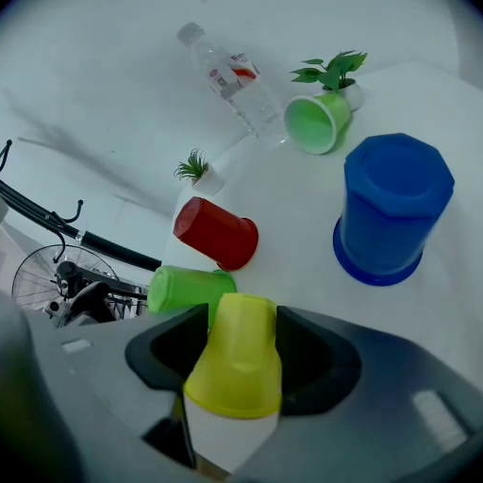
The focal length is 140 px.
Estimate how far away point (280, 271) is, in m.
0.133
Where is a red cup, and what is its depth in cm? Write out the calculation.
Location: (224, 237)
Endpoints: (203, 253), (230, 213)
Span in the image = √((230 − 203)² + (253 − 213)²) = 48 px
True span ≈ 4.9 cm
Distance from the camera = focal length × true span ÷ span in the image = 140 × 4.9 ÷ 48 = 14.3 cm
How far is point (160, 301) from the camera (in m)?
0.103
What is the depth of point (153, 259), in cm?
45.9
